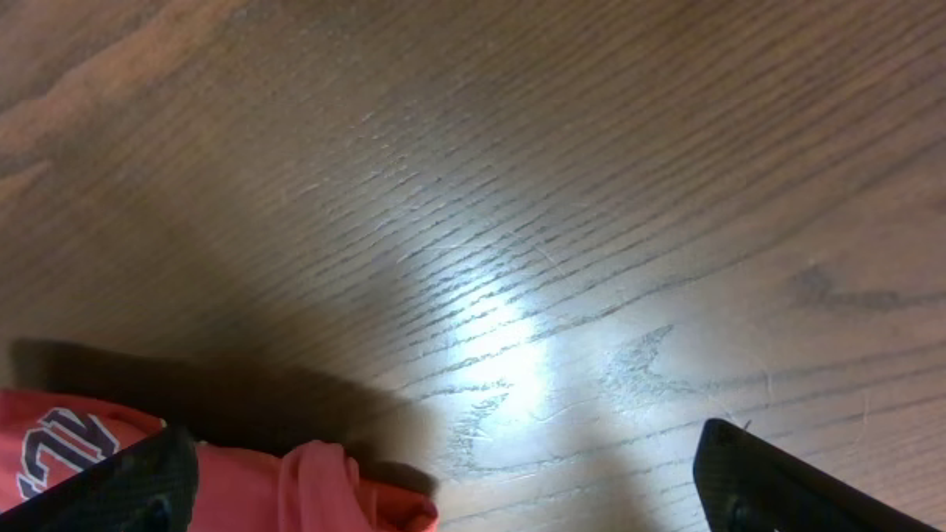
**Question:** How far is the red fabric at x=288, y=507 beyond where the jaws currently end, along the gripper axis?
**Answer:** The gripper's remaining advance to be level with the red fabric at x=288, y=507 is 85mm.

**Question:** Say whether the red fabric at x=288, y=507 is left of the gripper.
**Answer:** yes

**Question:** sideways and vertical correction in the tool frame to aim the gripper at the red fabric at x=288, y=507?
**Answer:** The in-plane displacement from the gripper axis to the red fabric at x=288, y=507 amounts to 67mm to the left and 110mm down.

